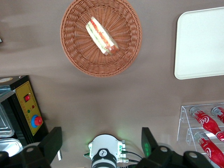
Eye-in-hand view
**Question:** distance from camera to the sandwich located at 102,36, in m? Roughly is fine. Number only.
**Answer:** 0.44

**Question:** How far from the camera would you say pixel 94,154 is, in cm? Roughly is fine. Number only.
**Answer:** 65

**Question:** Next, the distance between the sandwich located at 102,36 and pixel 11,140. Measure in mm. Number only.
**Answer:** 589

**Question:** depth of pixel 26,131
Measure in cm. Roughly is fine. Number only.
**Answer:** 57

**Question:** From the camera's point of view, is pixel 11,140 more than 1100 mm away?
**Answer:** No

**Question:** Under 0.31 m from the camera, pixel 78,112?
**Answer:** No

